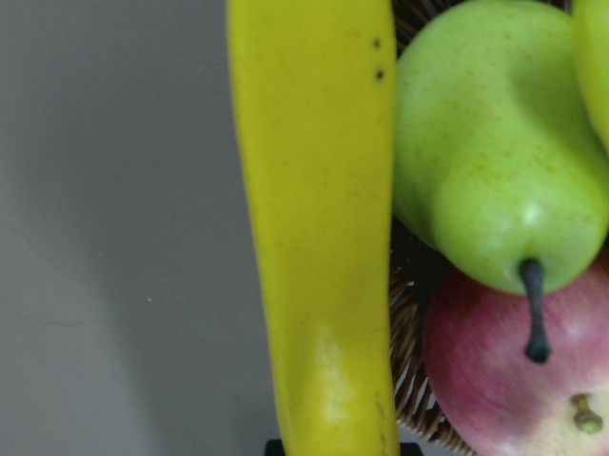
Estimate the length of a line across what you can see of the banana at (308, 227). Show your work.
Physical span: about 3.4 cm
Edges: (253, 228), (390, 227)
Apparent span = sqrt((390 - 253)^2 + (228 - 227)^2) = 137 px
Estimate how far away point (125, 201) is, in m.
0.20
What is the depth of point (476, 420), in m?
0.14
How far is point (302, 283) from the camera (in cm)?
10.8
